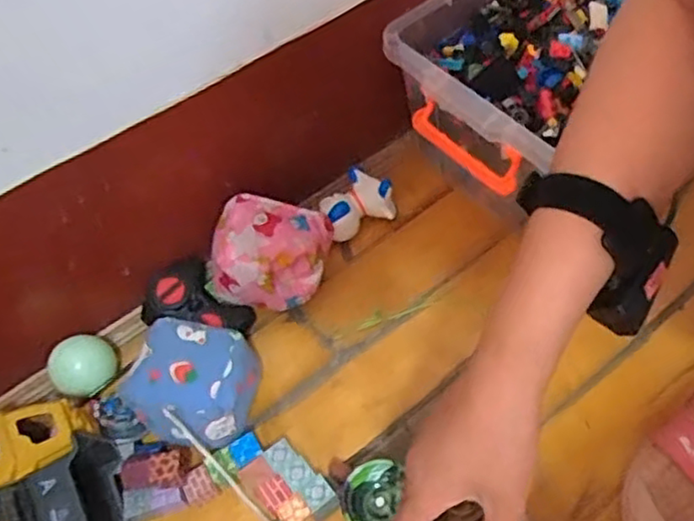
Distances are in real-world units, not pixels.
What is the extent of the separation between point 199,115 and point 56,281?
0.17 m

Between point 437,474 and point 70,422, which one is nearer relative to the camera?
point 437,474

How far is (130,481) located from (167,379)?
0.253 ft

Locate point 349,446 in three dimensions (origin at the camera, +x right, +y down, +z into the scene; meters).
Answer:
(0.003, 0.146, 0.531)

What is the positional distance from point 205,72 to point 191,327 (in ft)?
0.62

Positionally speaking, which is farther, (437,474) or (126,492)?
(126,492)

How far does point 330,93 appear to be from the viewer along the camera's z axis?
61.9cm

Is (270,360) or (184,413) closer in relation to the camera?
(184,413)

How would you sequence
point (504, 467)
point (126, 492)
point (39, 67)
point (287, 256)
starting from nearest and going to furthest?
point (504, 467) < point (39, 67) < point (126, 492) < point (287, 256)

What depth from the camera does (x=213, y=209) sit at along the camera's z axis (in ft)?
2.03

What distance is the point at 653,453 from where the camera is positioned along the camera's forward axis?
45.7 centimetres

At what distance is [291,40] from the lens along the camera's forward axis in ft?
1.78

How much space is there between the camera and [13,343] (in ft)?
1.90

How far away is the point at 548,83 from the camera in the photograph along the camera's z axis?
1.780 feet

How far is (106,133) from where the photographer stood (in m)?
0.50

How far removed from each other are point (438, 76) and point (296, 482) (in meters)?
0.33

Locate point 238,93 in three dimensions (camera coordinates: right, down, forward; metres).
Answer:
(-0.082, -0.130, 0.548)

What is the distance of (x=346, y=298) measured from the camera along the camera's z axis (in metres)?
0.61

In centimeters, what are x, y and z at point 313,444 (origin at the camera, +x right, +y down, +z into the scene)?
(-2.5, 14.5, 53.6)

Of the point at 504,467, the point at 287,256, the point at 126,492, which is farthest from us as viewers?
the point at 287,256

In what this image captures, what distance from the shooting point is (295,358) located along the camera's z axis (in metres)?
0.59

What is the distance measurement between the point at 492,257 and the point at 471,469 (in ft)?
0.93

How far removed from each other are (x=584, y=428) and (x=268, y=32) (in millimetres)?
388
